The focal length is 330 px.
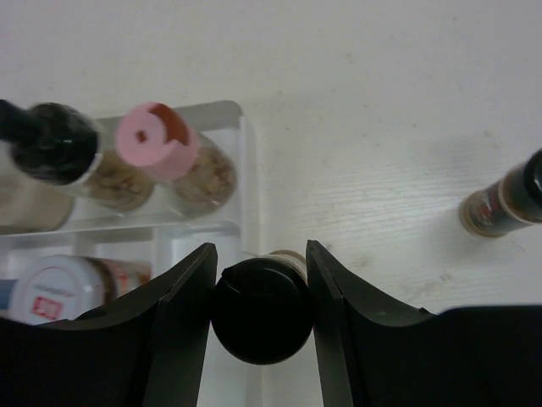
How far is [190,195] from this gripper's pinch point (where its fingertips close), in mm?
146

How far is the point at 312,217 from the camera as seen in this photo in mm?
299

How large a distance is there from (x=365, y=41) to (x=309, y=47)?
55mm

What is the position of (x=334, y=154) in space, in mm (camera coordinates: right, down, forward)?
(58, -48, 308)

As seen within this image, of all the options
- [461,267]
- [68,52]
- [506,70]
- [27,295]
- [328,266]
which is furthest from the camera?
[68,52]

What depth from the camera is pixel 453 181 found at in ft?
0.933

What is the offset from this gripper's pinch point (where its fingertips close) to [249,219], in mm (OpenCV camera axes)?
(-14, -9, 127)

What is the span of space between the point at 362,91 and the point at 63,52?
35.3 centimetres

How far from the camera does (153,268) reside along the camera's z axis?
28.8 cm

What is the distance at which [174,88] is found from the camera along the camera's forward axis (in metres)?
0.354

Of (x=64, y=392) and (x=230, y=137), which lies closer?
(x=64, y=392)

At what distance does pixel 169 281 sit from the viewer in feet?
0.321

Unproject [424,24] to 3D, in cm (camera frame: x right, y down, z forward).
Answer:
(14.8, -17.8, 32.1)

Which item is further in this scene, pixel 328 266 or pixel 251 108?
pixel 251 108

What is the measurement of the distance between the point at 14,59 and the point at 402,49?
45.1 centimetres

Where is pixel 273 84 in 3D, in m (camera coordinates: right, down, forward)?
(0.001, -0.123, 0.335)

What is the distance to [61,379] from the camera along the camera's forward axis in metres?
0.047

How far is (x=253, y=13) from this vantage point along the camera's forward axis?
1.175ft

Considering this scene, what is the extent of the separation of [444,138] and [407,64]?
8.2 centimetres

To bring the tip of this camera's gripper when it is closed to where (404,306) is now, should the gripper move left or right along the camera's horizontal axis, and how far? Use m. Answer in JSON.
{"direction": "right", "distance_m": 0.035}

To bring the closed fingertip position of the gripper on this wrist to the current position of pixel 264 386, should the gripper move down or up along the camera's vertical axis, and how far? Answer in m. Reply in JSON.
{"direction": "down", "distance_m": 0.130}

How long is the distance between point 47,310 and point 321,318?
197 millimetres

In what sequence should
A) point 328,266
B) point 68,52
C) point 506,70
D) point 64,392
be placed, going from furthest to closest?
1. point 68,52
2. point 506,70
3. point 328,266
4. point 64,392

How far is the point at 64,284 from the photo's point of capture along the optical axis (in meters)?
0.217

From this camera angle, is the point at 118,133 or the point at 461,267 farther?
the point at 461,267

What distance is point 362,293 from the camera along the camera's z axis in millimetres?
86

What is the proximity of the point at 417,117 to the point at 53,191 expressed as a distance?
349 millimetres
